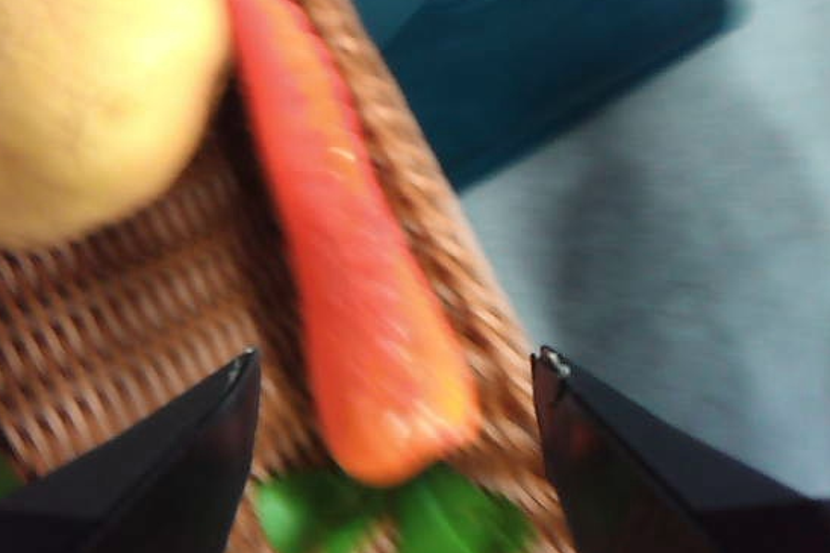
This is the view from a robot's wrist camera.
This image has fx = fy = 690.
[request] In which direction and by how much should the end effector translate sideways to align with the potato at (62, 74)? Roughly is fine.
[reply] Around 8 cm to the left.
[request] Is the pointing axis of your fingers within 3 cm of the carrot at (352, 279)?
[reply] Yes
[request] What's the remaining forward stroke to the potato at (62, 74)? Roughly is fine.
[reply] Estimated 5 cm.
[request] What is the vertical displacement of the potato at (62, 74) from the gripper axis in the gripper's frame? Roughly is fine.
[reply] Nudge it 5 cm up.
